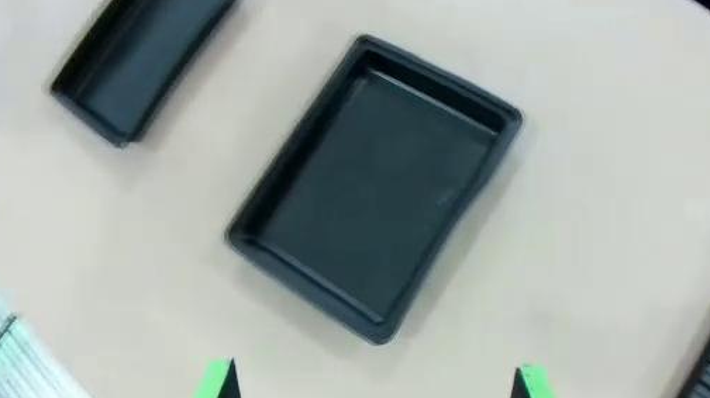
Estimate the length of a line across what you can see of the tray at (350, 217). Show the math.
True size: about 18.8 cm
Edges: (302, 295), (440, 71)
Size in the image = sqrt((440 - 302)^2 + (295 - 71)^2) = 263 px
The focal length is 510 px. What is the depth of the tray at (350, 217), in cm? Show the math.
Distance from the camera = focal length * true size / size in the image = 510 * 18.8 / 263 = 36.5 cm
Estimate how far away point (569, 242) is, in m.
0.34
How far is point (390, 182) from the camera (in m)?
0.37
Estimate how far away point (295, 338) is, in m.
0.36
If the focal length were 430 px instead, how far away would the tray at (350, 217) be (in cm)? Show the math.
Distance from the camera = focal length * true size / size in the image = 430 * 18.8 / 263 = 30.7 cm
